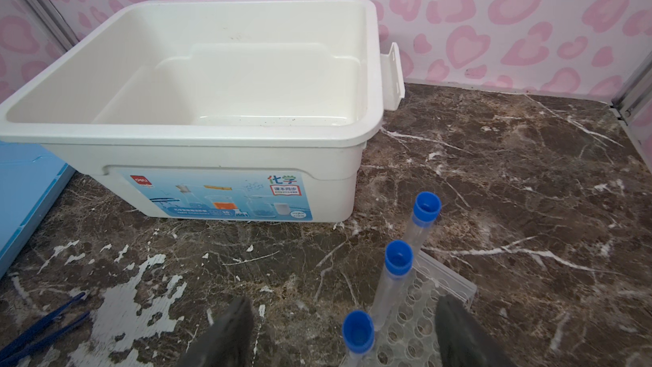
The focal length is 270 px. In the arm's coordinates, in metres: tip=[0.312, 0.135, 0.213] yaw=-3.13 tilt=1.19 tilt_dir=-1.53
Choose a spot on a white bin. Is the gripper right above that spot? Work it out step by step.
White bin: at (229, 162)
Going straight down, the gripper lands at: (343, 337)
Error right in the image ≈ -0.100 m
Error up in the image ≈ 0.130 m
Image right, in the arm's axes = (cos(yaw), sin(yaw)) = (cos(-3.13), sin(-3.13)) = (-1.000, -0.012)
Image up, in the arm's axes = (-sin(yaw), cos(yaw)) = (0.012, -1.000)
Move = error right * image right + error up * image up = -0.100 * (-1.000, -0.012) + 0.130 * (0.012, -1.000) = (0.102, -0.129) m
New position = tip + move = (0.312, 0.135) + (0.102, -0.129) = (0.414, 0.006) m
Distance to move = sqrt(0.102^2 + (-0.129)^2) = 0.164 m
Lined up (within 0.02 m)? 0.164 >= 0.02, so no
